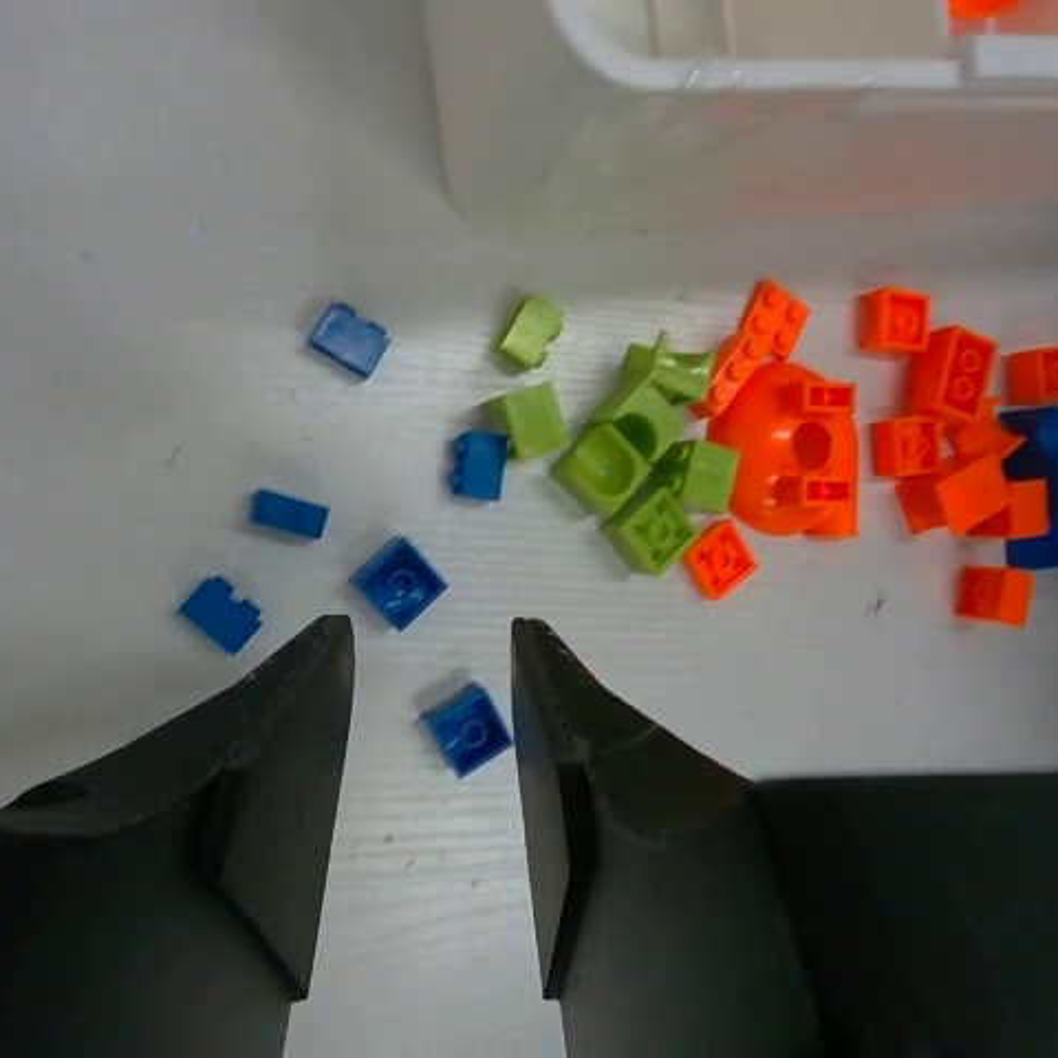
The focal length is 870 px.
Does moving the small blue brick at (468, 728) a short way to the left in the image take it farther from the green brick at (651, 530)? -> Yes
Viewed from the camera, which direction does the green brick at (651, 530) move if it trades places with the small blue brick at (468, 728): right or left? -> Left
